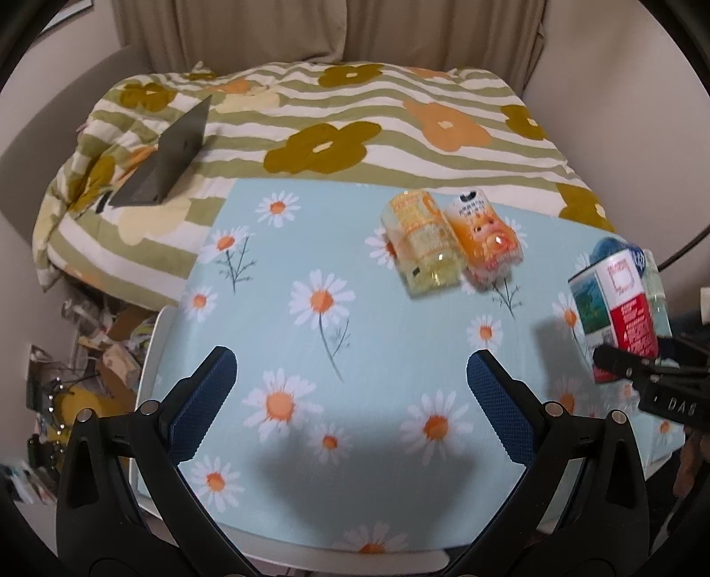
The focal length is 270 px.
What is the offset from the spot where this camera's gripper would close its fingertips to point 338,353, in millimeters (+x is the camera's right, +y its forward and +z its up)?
(-13, 98, -35)

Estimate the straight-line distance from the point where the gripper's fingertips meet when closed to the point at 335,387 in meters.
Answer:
0.105

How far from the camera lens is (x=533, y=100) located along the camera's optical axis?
94.5cm

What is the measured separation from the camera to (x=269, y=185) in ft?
1.070

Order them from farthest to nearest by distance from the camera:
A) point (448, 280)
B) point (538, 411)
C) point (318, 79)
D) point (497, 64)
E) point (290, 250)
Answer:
1. point (497, 64)
2. point (318, 79)
3. point (290, 250)
4. point (448, 280)
5. point (538, 411)

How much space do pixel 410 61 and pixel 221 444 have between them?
1547 millimetres

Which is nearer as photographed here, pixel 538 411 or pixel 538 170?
pixel 538 411

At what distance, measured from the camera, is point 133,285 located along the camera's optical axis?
22.02 inches

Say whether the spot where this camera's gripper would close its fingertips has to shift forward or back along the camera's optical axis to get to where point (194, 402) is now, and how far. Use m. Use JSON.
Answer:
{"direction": "back", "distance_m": 0.060}

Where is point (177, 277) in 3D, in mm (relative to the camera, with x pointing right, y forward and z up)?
(-417, 554, -14)

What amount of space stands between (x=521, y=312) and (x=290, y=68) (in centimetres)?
127.7

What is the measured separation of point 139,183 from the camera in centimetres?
59.2

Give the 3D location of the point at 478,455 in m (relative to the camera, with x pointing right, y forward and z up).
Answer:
(0.109, 0.180, -0.160)

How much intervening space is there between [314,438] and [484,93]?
1272 mm

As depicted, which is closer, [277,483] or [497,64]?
[277,483]

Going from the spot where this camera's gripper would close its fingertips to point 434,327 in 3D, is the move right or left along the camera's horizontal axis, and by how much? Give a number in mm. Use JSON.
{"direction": "right", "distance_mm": 75}

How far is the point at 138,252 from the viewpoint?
0.529m

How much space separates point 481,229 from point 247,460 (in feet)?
0.961

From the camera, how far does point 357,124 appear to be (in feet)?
2.227

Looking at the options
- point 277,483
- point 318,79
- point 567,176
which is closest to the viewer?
point 277,483

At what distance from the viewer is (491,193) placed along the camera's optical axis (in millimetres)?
487

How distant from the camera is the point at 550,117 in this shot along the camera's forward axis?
857 mm

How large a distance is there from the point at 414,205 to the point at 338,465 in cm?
23.3

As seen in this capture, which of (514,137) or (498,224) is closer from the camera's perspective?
(498,224)

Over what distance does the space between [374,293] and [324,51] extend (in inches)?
50.53

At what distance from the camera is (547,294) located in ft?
0.852

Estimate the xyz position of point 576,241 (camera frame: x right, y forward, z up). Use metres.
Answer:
(0.330, 0.303, 0.045)
